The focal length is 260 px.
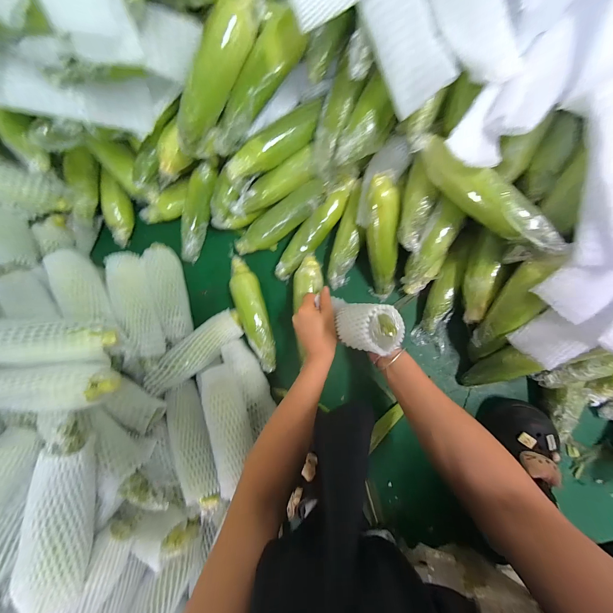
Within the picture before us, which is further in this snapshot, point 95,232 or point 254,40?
point 95,232

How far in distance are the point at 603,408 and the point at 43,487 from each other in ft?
2.75

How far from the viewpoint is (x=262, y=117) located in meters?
0.45

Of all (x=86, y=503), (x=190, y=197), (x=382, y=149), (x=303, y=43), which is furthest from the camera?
(x=190, y=197)

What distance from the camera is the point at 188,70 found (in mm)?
375

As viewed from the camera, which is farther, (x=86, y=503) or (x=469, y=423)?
(x=86, y=503)

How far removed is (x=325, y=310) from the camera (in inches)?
17.37

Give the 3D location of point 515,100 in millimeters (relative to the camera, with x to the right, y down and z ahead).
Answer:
(259, -255, 324)

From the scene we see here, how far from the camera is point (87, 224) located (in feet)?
1.87

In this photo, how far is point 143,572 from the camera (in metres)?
0.44

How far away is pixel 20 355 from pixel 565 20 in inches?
32.31

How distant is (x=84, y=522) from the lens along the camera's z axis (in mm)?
343

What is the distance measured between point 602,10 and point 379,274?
1.296 feet

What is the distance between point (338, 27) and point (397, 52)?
0.392 ft

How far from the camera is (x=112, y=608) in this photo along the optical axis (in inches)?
15.80

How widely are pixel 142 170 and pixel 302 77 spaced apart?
1.101ft

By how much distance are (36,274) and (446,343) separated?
2.497ft

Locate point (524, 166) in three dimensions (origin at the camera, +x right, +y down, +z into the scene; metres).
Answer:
(0.311, -0.200, 0.373)

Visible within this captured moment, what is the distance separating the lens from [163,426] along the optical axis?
1.580ft

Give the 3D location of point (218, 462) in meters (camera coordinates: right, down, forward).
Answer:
(-0.144, 0.255, 0.426)

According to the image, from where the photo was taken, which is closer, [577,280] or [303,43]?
[577,280]

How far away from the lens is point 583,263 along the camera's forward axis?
0.32 meters

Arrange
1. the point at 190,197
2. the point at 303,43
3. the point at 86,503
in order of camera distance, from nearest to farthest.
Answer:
1. the point at 86,503
2. the point at 303,43
3. the point at 190,197
